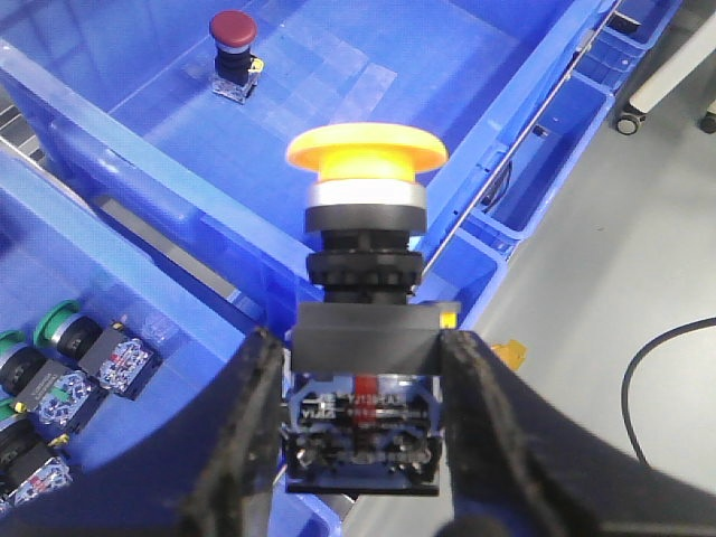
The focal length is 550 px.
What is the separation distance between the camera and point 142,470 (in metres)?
0.065

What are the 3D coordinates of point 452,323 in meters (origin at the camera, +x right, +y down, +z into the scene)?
(0.020, 0.017, 0.120)

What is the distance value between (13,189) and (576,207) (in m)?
1.478

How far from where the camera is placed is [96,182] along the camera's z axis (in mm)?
361

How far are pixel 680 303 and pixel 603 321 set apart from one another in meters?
0.208

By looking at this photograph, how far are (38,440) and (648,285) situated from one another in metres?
1.420

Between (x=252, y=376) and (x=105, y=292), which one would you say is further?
(x=105, y=292)

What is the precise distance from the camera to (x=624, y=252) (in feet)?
4.801

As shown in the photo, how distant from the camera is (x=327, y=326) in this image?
0.379 feet

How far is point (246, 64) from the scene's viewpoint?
490mm

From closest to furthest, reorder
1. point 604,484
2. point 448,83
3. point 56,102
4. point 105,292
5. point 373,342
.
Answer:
1. point 604,484
2. point 373,342
3. point 56,102
4. point 105,292
5. point 448,83

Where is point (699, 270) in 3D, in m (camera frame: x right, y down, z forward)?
(0.880, 0.063, 1.437)

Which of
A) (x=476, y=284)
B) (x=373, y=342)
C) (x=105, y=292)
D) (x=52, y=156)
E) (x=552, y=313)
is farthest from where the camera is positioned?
(x=552, y=313)

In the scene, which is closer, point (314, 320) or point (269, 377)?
point (269, 377)

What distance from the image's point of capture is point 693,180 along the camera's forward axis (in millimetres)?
1581

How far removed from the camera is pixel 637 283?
1.418 meters

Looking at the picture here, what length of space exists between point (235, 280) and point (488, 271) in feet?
2.261

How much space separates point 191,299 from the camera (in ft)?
0.856

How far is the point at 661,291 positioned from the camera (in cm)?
140.8

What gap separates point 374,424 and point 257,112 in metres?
0.470

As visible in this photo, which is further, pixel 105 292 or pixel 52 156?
pixel 52 156

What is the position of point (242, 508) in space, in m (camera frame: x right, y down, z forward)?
(-0.016, 0.037, 0.078)

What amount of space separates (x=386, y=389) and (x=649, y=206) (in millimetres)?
1637
